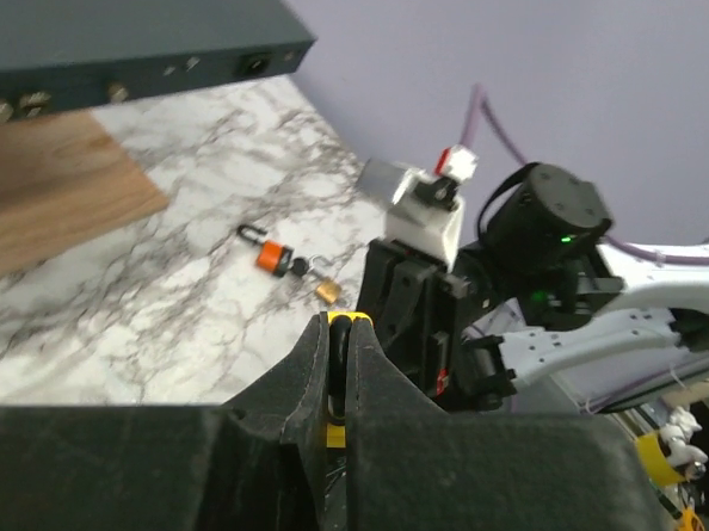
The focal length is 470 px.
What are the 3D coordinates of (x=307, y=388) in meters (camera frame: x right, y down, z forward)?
(-0.009, 0.023, 0.089)

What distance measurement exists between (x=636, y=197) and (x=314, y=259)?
0.503 m

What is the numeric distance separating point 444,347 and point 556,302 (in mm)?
118

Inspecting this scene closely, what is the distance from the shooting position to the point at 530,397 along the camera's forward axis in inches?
32.16

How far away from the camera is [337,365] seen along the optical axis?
3.98 inches

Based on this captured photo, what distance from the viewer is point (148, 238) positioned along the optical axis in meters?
0.585

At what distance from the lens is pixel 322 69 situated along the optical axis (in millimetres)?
925

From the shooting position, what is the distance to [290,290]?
0.660 m

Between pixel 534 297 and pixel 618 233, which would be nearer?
pixel 534 297

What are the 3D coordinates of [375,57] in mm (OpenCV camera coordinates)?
(38, -380, 854)

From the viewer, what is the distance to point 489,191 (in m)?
0.837

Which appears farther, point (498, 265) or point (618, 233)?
point (618, 233)

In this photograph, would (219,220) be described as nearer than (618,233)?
Yes

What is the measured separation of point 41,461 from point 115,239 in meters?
0.592

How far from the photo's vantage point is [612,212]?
73.1 centimetres

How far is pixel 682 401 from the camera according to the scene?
3.349 ft

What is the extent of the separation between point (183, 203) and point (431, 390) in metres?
0.459

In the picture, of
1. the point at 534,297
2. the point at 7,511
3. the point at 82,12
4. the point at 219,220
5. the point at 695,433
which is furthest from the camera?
the point at 695,433

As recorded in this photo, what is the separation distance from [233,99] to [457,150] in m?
0.637

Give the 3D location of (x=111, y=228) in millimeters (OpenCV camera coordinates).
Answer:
(-289, -44, 559)

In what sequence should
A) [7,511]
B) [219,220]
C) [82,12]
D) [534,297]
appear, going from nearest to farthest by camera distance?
[7,511], [82,12], [534,297], [219,220]

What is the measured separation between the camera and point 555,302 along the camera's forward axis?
14.61 inches

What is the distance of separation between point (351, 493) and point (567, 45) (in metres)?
0.793
